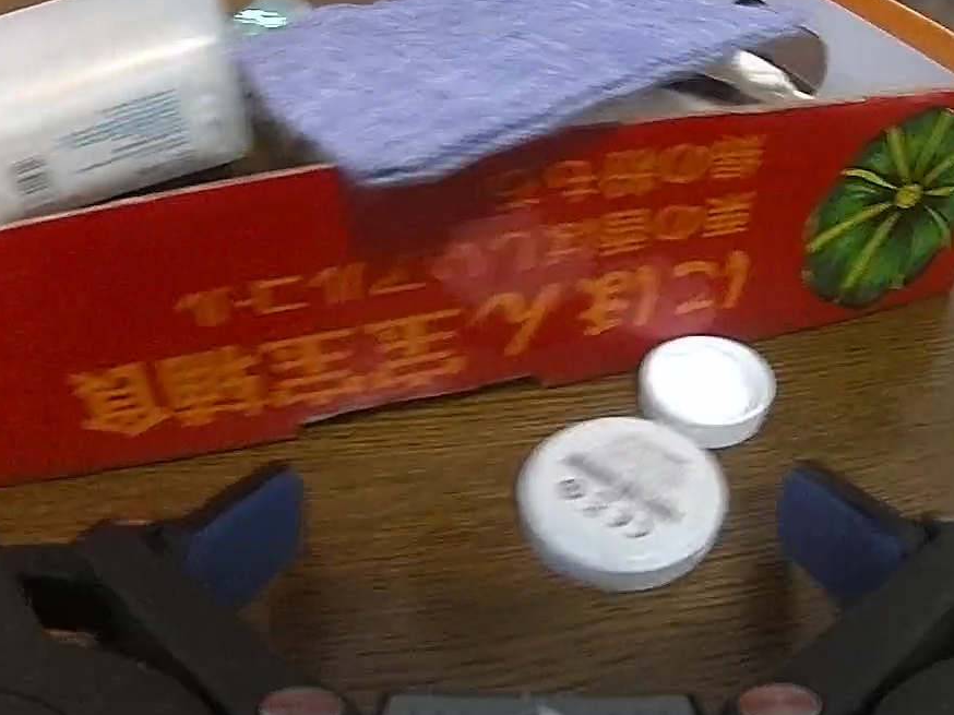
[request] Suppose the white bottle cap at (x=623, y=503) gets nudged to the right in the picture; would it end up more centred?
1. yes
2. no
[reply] 2.
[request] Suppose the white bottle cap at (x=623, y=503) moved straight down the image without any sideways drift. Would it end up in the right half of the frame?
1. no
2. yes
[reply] 2.
